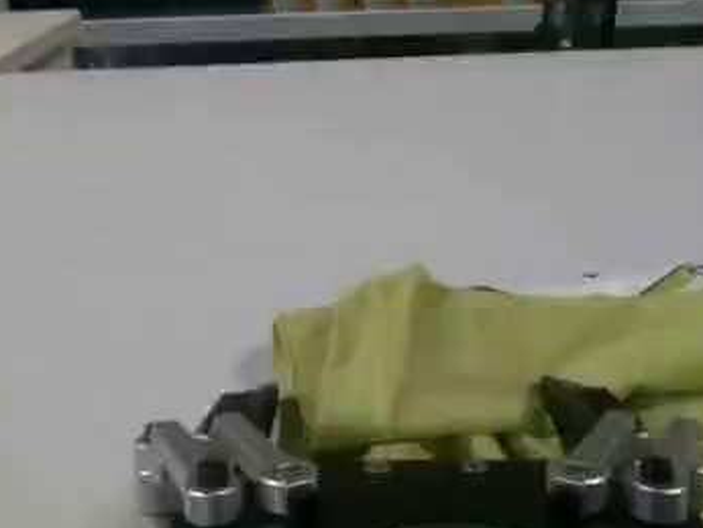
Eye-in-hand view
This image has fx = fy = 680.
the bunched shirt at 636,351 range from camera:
0.222 metres
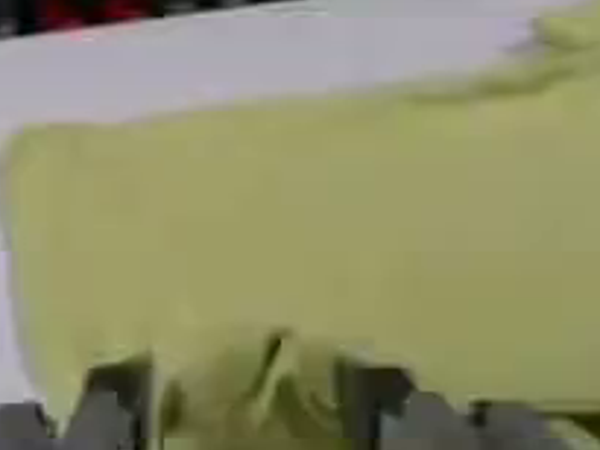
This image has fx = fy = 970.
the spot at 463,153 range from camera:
0.416 metres
